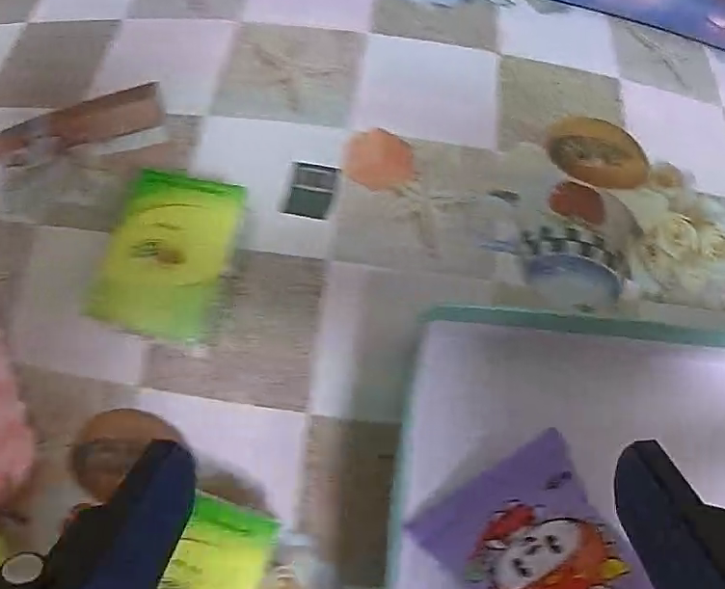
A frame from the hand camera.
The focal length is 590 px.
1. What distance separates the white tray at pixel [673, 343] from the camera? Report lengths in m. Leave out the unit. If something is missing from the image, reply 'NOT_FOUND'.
0.220
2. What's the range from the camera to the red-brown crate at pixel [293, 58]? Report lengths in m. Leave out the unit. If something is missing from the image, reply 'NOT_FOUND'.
NOT_FOUND
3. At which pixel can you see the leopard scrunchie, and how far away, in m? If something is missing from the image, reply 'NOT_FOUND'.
NOT_FOUND
